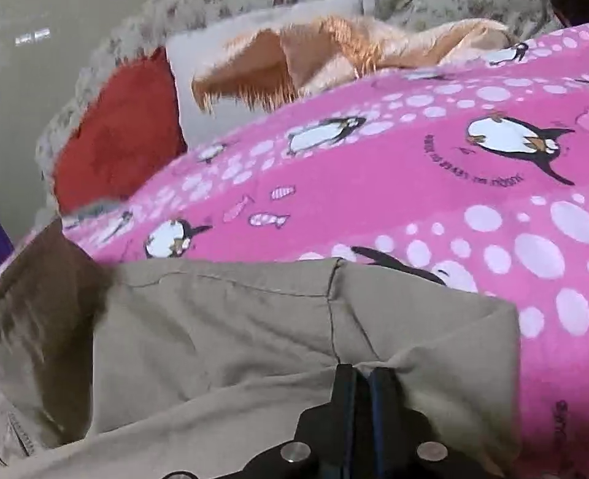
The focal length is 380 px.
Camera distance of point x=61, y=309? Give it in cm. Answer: 13.9
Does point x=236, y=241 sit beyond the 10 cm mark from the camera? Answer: Yes
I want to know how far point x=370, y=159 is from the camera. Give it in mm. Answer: 178
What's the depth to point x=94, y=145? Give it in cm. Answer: 69.4
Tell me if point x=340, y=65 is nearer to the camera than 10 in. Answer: No
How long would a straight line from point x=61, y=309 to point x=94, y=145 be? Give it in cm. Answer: 68.0
